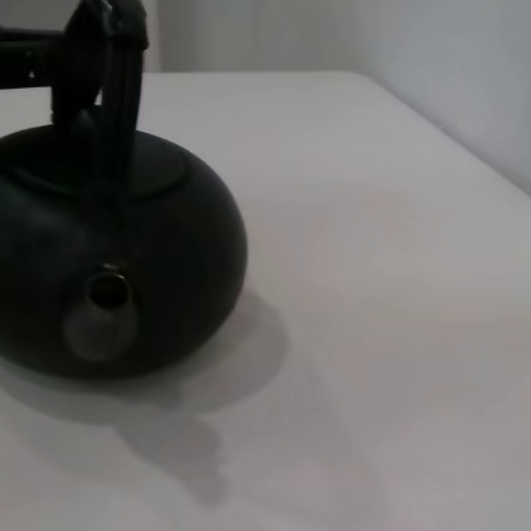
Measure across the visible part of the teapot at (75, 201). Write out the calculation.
Real span ≈ 14.6 cm
Edges: (27, 31), (124, 376)
Apparent span = √((124 − 27)² + (376 − 31)²) = 358 px
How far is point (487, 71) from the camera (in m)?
0.620
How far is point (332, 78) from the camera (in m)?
0.779
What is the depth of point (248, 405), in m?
0.367
